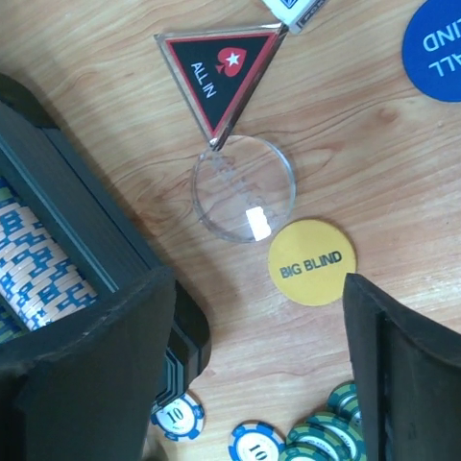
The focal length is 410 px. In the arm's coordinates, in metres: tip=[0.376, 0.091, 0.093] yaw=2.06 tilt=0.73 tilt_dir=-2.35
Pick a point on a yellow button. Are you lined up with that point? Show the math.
Yellow button: at (312, 258)
Where the gripper would land if lowered vertically: (300, 236)
Error right in the image ≈ 0.006 m
Error up in the image ≈ -0.012 m
Image right, in the arm's axes = (cos(yaw), sin(yaw)) = (cos(2.06), sin(2.06)) = (-0.470, 0.883)
Image up, in the arm's axes = (-sin(yaw), cos(yaw)) = (-0.883, -0.470)
Move = error right × image right + error up × image up = 0.006 × (-0.470, 0.883) + (-0.012) × (-0.883, -0.470) = (0.008, 0.011) m
Goal = tip + move = (0.376, 0.091) + (0.008, 0.011) = (0.384, 0.102) m
Distance to move = √(0.008² + 0.011²) = 0.014 m
Lined up (within 0.02 m)? 0.014 < 0.02, so yes
